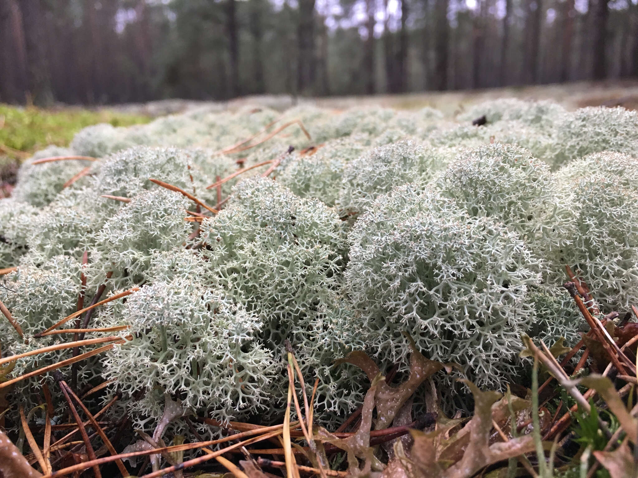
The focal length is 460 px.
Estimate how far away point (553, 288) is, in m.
0.138
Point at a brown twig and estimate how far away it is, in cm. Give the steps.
Pixel: (595, 327)
Edges: (566, 282), (625, 374)
Size in the image = sqrt((625 - 566)^2 + (374 - 282)^2) = 109 px
Actual size: about 3.0 cm
Depth = focal length * actual size / size in the image = 460 * 3.0 / 109 = 12.7 cm
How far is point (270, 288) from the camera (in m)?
0.141
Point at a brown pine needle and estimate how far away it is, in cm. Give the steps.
Pixel: (88, 308)
Edges: (35, 335), (138, 288)
Size in the image = sqrt((138 - 35)^2 + (335 - 288)^2) = 113 px
Actual size: about 3.5 cm
Depth = focal length * actual size / size in the image = 460 * 3.5 / 113 = 14.2 cm
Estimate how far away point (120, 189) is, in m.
0.186
